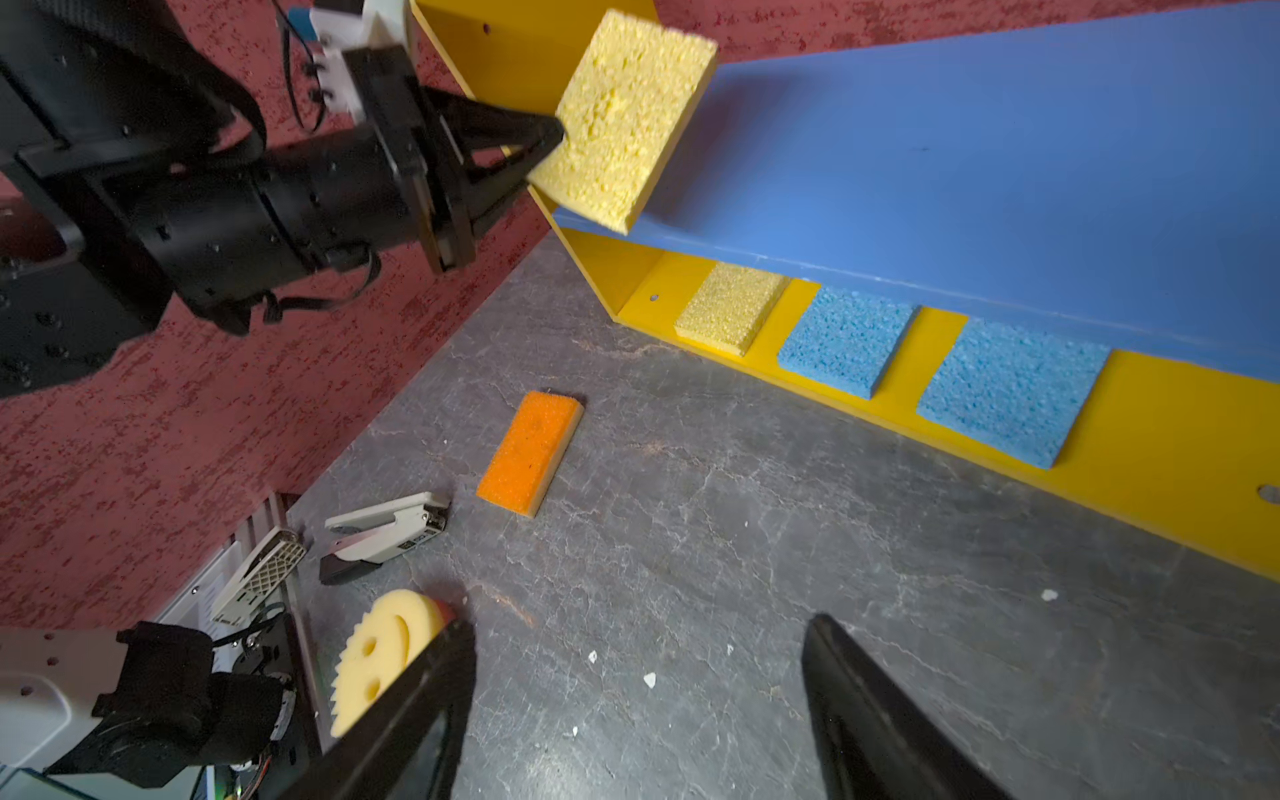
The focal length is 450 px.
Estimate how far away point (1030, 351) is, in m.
0.290
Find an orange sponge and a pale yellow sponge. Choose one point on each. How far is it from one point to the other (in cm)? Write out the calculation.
Orange sponge: pixel (531, 451), depth ≈ 44.0 cm
Pale yellow sponge: pixel (642, 76), depth ≈ 26.3 cm
Gap across the image ≈ 25.0 cm
Depth gap = 44.0 - 26.3 = 17.7 cm
Straight-line distance = √(gap across the image² + depth gap²) = √(25.0² + 17.7²) = 30.6 cm
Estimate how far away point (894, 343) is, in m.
0.331
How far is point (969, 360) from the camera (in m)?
0.303
